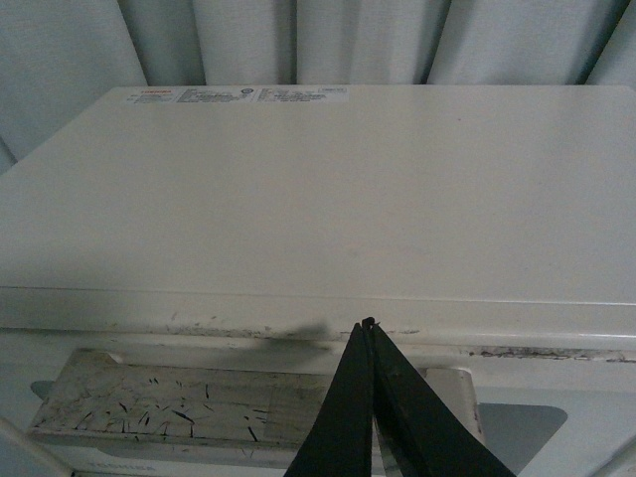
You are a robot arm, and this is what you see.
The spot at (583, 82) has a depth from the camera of 304 mm.
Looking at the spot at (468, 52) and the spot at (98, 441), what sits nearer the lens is the spot at (98, 441).
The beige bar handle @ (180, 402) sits 129 mm from the camera.
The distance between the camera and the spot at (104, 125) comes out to 267 mm.
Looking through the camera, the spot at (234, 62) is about 306 mm away.
